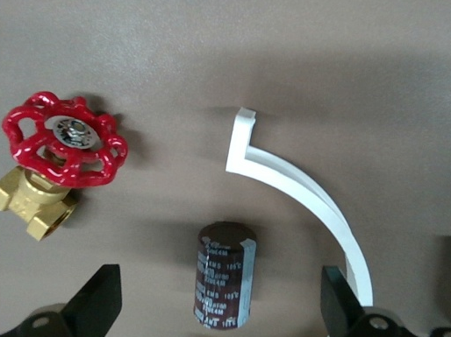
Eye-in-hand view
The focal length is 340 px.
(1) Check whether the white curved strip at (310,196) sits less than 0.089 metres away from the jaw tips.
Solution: Yes.
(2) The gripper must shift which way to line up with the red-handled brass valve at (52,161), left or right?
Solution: From what I can see, left.
